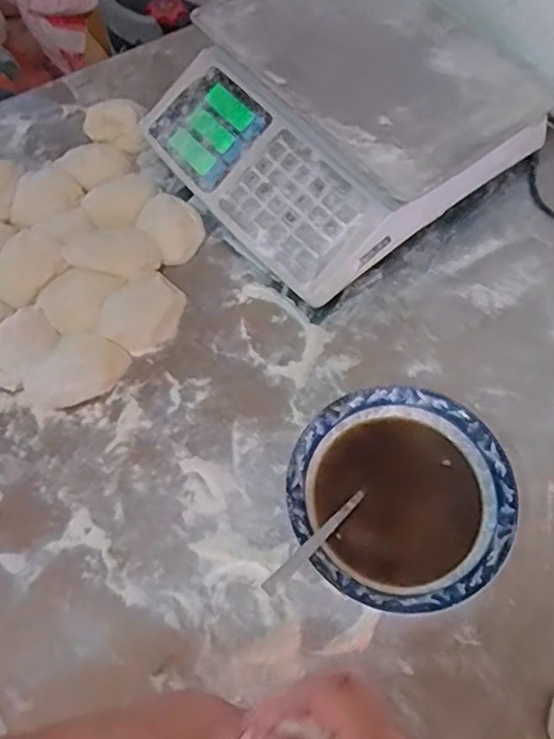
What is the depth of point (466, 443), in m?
0.473
